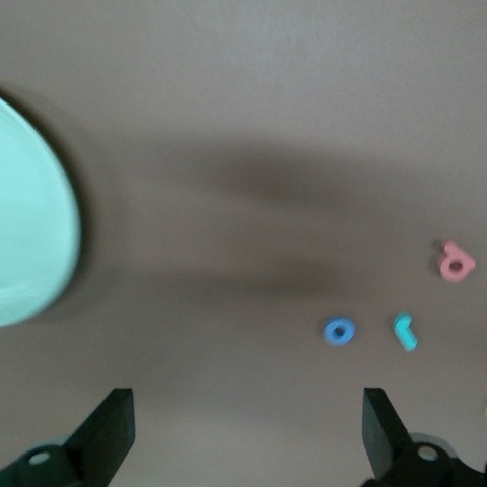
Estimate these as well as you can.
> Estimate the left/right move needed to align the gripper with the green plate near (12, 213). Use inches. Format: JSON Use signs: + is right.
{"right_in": -7.6}
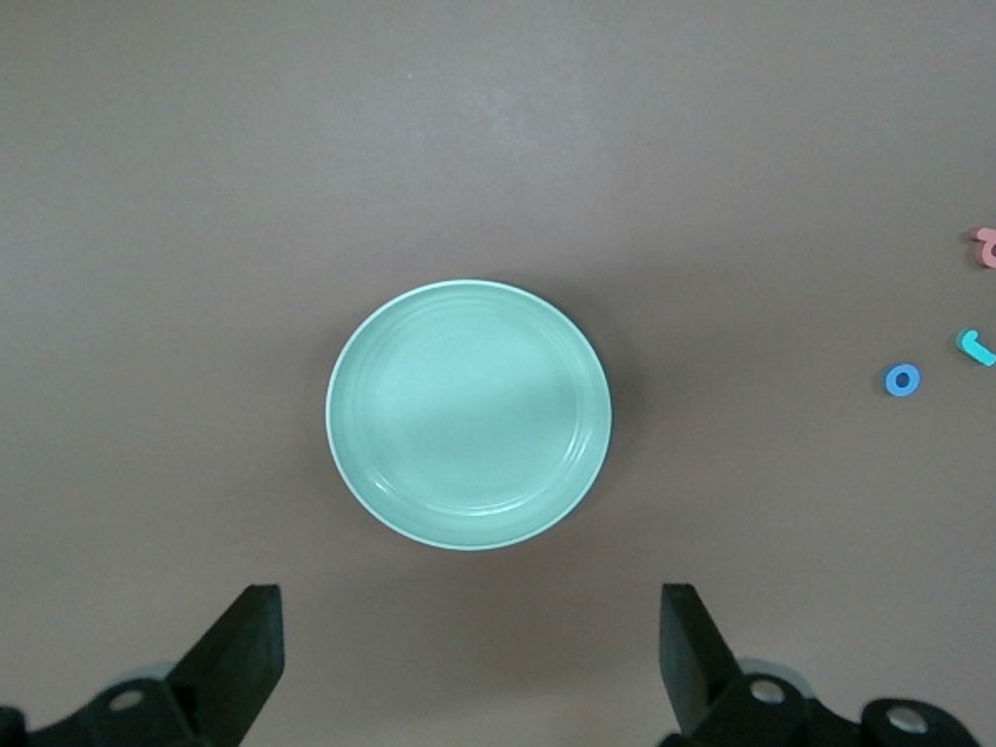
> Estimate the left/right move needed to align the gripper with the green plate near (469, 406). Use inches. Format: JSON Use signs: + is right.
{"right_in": -0.9}
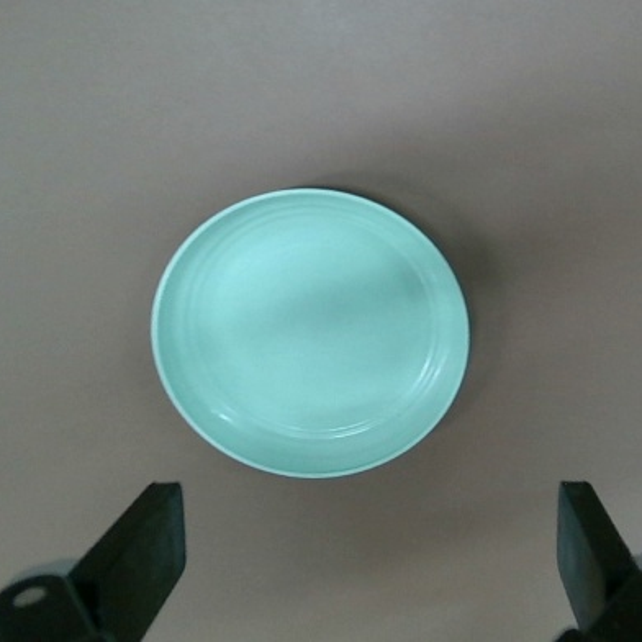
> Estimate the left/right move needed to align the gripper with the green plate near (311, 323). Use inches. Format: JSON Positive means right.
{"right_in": -2.2}
